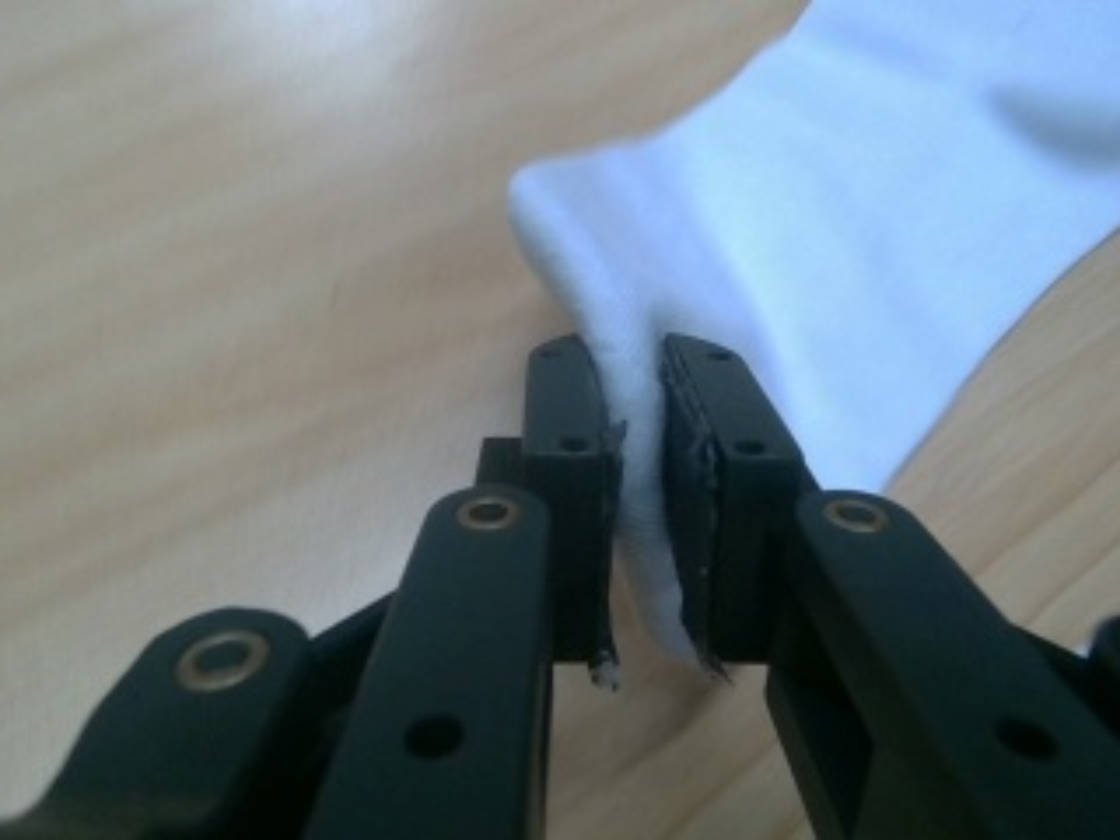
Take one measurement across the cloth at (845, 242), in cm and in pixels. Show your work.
Real size: about 8.3 cm
Opposite edges: (716, 94), (964, 379)
Apparent size = sqrt((964 - 716)^2 + (379 - 94)^2) = 378 px
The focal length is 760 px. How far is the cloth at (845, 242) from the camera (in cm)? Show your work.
Depth = focal length * real size / apparent size = 760 * 8.3 / 378 = 16.7 cm
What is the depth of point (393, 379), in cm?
14.5
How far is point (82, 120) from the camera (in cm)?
16.6
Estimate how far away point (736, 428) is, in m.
0.09
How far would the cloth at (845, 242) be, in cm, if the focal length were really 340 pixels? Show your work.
Depth = focal length * real size / apparent size = 340 * 8.3 / 378 = 7.5 cm
